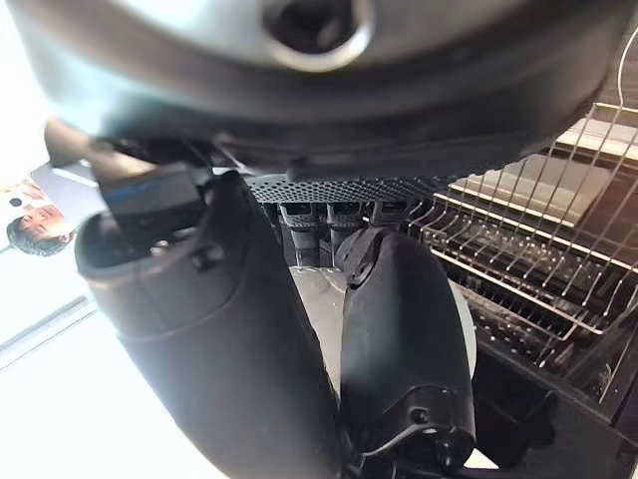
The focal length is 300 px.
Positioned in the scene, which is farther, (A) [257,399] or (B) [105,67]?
(A) [257,399]

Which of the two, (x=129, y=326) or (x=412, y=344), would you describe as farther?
(x=412, y=344)

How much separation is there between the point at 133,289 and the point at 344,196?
0.068 meters

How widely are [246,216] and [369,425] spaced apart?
0.068m

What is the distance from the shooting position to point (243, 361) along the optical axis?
0.203 ft

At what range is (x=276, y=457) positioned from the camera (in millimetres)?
75

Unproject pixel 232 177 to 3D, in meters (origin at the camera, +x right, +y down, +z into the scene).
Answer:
(-0.018, -0.015, 0.062)

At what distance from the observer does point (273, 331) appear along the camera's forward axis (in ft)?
0.212

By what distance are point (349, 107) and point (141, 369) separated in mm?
63

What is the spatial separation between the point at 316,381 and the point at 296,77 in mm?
68

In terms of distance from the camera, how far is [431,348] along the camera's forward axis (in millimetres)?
92

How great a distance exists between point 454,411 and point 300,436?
0.140 feet

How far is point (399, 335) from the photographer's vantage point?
0.092 m

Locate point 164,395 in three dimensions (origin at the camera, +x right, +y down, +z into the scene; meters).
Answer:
(-0.032, 0.030, 0.062)

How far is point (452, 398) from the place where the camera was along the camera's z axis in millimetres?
85

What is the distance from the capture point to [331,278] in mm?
143

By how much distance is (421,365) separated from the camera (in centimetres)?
8.9

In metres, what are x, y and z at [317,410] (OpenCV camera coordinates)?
(0.000, 0.042, 0.078)

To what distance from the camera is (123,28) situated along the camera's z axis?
0.129 ft

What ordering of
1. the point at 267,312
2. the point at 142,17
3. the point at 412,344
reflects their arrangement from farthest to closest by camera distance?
the point at 412,344, the point at 267,312, the point at 142,17

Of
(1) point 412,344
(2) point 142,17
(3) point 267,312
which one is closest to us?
(2) point 142,17
